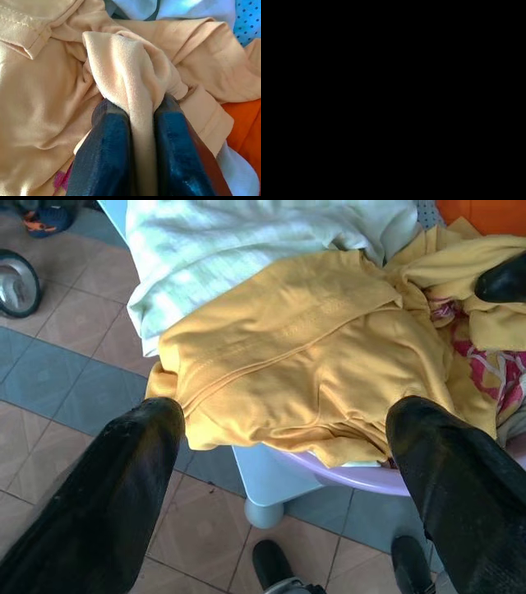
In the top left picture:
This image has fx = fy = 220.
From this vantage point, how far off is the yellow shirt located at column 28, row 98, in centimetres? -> 10.1 centimetres.
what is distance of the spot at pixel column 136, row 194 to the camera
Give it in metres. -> 0.065 metres.
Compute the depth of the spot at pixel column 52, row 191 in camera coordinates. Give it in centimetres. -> 11.3 centimetres.
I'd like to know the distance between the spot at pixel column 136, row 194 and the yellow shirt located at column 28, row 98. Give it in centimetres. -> 6.8 centimetres.
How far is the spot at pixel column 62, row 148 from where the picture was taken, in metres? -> 0.112 metres.
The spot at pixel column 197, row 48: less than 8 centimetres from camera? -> No.
